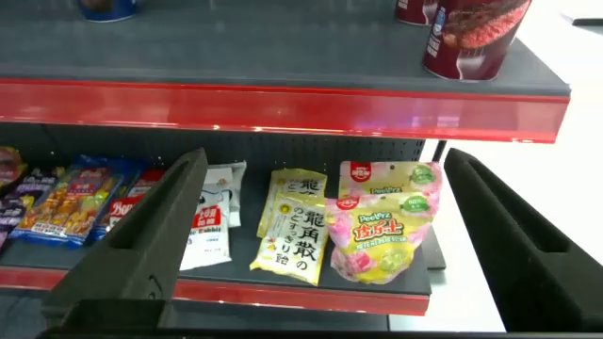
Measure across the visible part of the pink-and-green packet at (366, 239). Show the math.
Real span ≈ 15.5 cm
Endpoints: (334, 242), (425, 236)
Span in pixels = √((425 - 334)² + (242 - 236)²) = 91 px
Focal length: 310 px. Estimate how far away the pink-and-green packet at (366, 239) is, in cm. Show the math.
Distance = focal length · real span / span in pixels = 310 · 15.5 / 91 = 52.8 cm
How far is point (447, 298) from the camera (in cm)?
106.1
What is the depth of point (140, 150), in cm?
77.5
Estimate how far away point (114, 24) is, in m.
0.391
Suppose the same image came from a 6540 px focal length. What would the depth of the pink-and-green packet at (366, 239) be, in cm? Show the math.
Distance = focal length · real span / span in pixels = 6540 · 15.5 / 91 = 1114.0 cm
